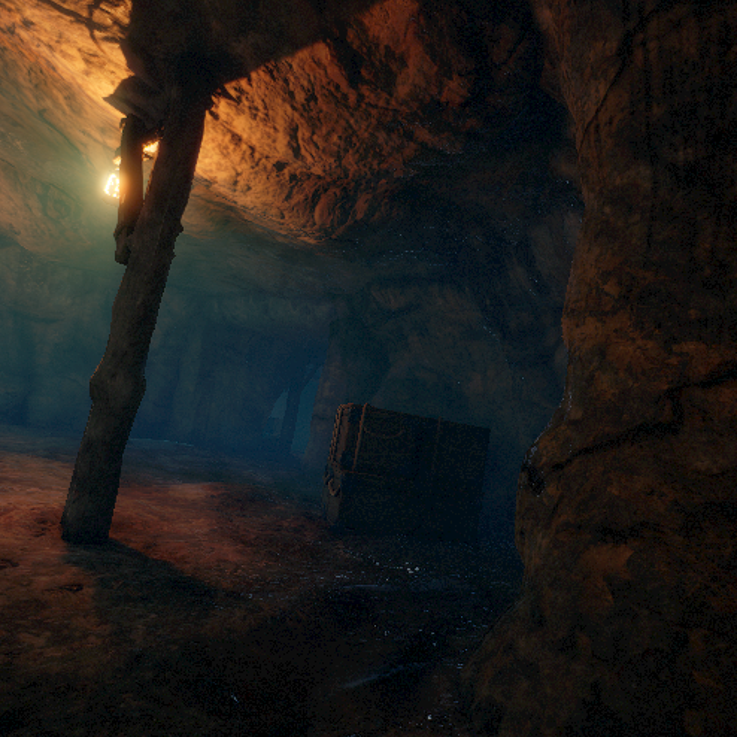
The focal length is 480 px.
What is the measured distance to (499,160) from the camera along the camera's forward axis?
630cm

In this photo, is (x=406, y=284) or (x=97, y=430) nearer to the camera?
(x=97, y=430)

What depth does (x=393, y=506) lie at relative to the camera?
6378 millimetres

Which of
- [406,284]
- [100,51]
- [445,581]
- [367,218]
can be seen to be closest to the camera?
[445,581]

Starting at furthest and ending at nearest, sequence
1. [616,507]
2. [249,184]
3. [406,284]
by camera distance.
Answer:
[406,284]
[249,184]
[616,507]

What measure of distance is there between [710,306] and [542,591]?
1683 mm

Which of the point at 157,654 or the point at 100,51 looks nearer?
the point at 157,654

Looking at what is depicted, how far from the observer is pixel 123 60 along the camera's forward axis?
16.5 feet

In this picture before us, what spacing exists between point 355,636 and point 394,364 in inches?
407

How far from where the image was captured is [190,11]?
14.7 feet

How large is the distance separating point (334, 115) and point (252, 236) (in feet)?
17.8

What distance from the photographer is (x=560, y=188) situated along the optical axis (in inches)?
256

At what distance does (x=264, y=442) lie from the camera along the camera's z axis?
2057cm

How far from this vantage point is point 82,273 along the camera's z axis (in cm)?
1431

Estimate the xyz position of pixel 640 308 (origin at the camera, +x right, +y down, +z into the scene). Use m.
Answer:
(1.53, -0.34, 2.65)

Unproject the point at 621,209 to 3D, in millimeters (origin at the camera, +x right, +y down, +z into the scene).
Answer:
(1561, -978, 2923)

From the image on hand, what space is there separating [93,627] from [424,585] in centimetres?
276

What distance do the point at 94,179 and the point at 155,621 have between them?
762cm

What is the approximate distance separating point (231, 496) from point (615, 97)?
21.7ft

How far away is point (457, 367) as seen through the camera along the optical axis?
11.9m

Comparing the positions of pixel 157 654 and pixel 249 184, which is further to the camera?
pixel 249 184

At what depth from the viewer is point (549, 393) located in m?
9.40

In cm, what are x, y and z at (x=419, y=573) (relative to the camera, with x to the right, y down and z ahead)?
(52, 205, 473)
